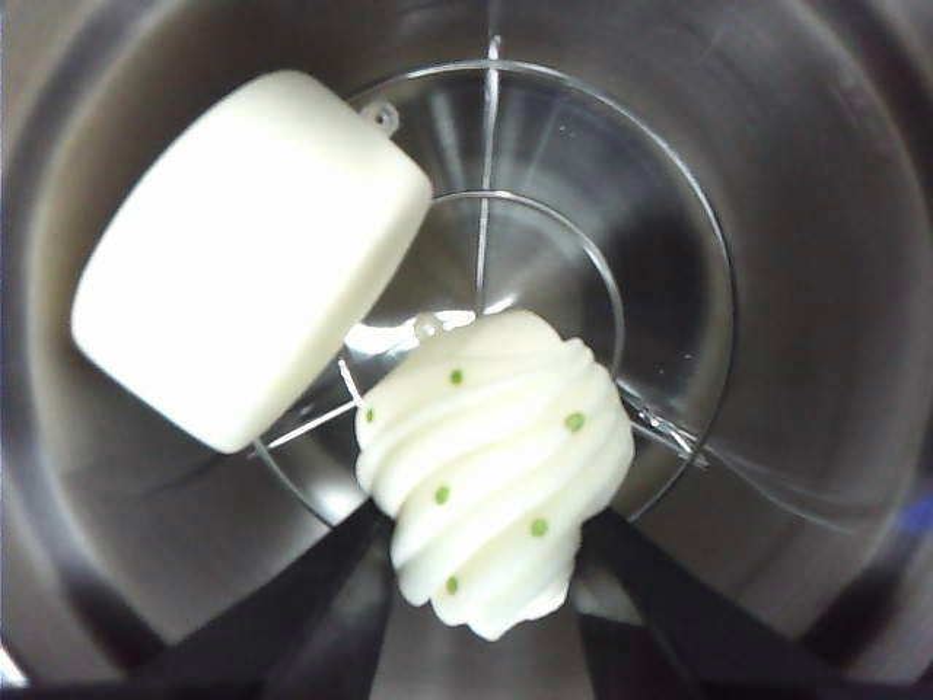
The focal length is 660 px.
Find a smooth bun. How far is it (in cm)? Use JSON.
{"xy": [248, 255], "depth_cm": 9.6}
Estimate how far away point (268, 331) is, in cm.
9.8
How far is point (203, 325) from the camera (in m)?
0.098
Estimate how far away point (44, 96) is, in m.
0.095
